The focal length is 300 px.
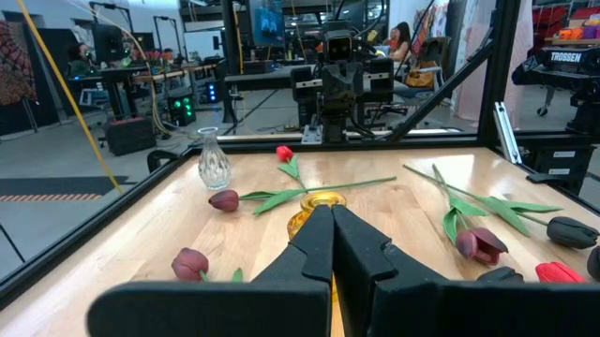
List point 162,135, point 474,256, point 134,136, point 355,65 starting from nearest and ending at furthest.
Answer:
point 474,256 → point 355,65 → point 134,136 → point 162,135

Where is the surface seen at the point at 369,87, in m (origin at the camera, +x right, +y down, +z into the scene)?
(0.128, -0.160, 0.579)

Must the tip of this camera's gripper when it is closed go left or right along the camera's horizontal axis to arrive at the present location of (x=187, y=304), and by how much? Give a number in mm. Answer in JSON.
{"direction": "left", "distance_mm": 23}

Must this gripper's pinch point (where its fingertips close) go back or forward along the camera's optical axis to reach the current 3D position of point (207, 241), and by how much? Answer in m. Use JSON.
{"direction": "forward", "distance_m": 0.311}

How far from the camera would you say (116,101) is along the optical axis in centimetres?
384.8

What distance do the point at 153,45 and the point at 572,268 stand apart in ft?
18.580

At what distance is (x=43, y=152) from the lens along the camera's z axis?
12.856ft

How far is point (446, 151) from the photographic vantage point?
0.709 meters

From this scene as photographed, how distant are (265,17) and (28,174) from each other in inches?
132.08

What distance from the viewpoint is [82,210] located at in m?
2.379

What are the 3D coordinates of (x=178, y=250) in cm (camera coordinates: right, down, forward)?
(-16.6, 10.6, 40.5)

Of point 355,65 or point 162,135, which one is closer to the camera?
point 355,65

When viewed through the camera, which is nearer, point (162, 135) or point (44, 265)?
point (44, 265)

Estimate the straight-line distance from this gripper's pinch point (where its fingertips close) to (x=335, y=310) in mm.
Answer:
222

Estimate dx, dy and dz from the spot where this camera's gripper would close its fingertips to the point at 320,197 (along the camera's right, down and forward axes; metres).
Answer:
(0.008, 0.008, 0.203)

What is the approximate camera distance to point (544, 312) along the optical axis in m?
0.034

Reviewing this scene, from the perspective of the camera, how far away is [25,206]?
2.487 metres

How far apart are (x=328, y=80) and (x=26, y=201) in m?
3.165

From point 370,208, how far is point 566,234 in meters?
0.241

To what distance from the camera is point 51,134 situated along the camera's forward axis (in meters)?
4.741

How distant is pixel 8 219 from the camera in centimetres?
229.9

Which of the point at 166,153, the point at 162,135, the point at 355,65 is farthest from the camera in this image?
the point at 162,135

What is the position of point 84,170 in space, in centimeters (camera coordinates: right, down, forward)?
(-231.4, -0.7, 319.6)

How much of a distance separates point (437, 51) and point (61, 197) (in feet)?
13.750

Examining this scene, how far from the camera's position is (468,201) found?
0.482m

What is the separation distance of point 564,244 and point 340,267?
0.419 meters

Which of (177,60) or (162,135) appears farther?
(177,60)
